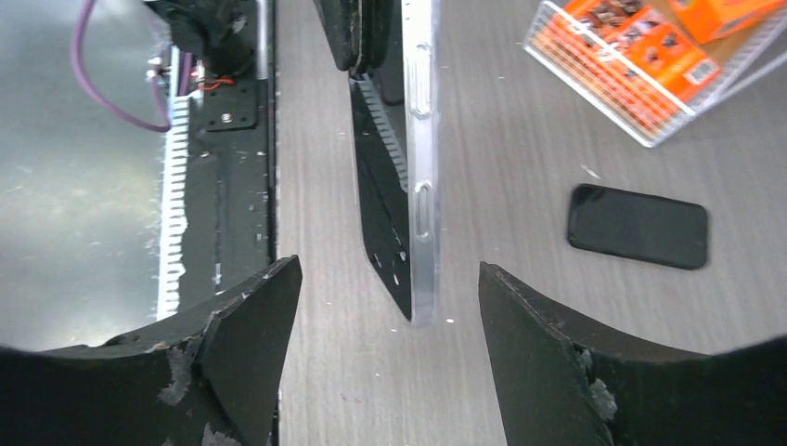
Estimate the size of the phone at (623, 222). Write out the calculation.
Real size ≈ 15.2 cm
Edges: (568, 212), (707, 239)
Size in the image = √((707 - 568)² + (239 - 212)²) = 142 px
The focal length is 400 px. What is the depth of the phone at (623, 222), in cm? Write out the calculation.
Depth = focal length × real size / size in the image = 400 × 15.2 / 142 = 42.8 cm
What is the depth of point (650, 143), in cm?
47.1
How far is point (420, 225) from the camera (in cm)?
13.2
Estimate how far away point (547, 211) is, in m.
0.464
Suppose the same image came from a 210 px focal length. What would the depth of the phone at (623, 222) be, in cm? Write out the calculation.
Depth = focal length × real size / size in the image = 210 × 15.2 / 142 = 22.5 cm
